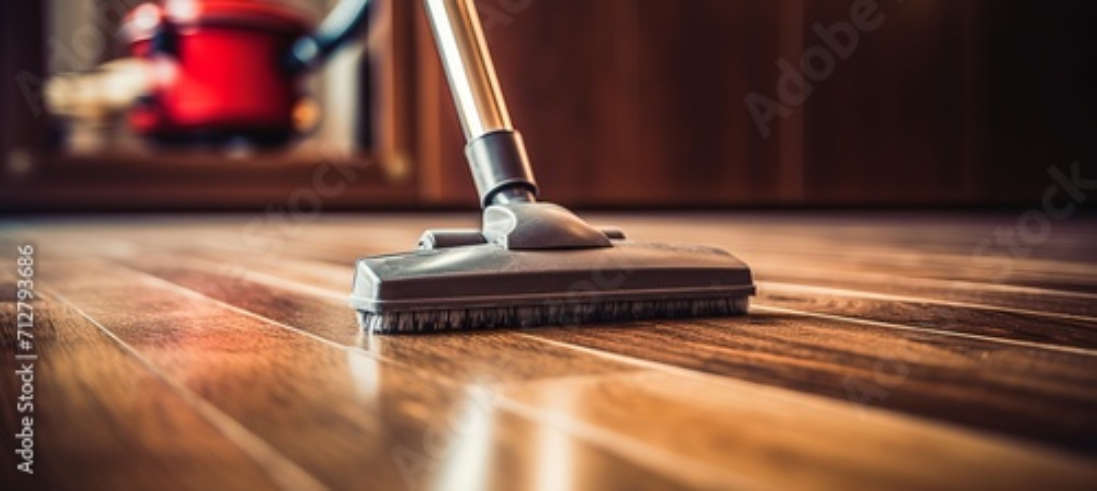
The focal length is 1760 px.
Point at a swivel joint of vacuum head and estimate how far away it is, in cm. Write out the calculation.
Location: (501, 167)
Opposite edges: (485, 134), (516, 200)
Size in the image = √((516 - 485)² + (200 - 134)²) = 73 px
True size ≈ 5.4 cm
Distance = focal length · true size / size in the image = 1760 · 5.4 / 73 = 130.2 cm
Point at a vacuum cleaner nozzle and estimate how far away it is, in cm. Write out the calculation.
Location: (540, 279)
Opposite edges: (356, 279), (747, 275)
Size in the image = √((747 - 356)² + (279 - 275)²) = 391 px
True size ≈ 26.5 cm
Distance = focal length · true size / size in the image = 1760 · 26.5 / 391 = 119.3 cm
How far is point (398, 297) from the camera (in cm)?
114.5
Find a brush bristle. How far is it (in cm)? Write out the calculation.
Location: (547, 314)
Opposite edges: (363, 323), (749, 301)
Size in the image = √((749 - 363)² + (323 - 301)²) = 387 px
True size ≈ 26.0 cm
Distance = focal length · true size / size in the image = 1760 · 26.0 / 387 = 118.2 cm
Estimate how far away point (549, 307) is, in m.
1.198
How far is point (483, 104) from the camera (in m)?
1.328
